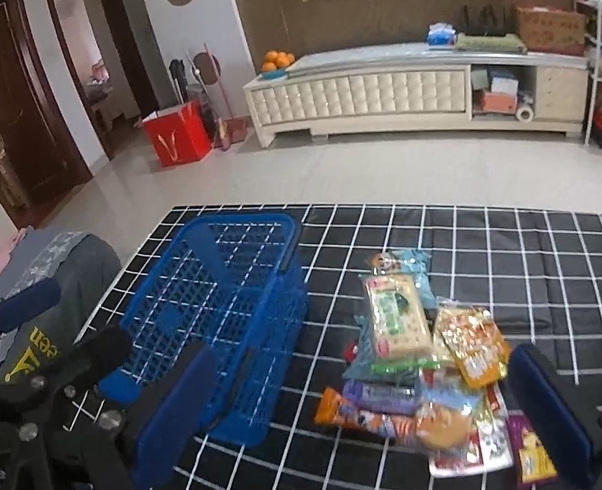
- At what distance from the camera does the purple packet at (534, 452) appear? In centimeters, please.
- 22.2 centimeters
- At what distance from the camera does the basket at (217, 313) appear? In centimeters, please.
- 50.0 centimeters
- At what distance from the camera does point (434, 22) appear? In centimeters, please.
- 143.5 centimeters
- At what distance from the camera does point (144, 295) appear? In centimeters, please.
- 38.5 centimeters
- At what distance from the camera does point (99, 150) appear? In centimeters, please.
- 284.2 centimeters
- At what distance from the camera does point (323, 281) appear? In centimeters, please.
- 49.1 centimeters
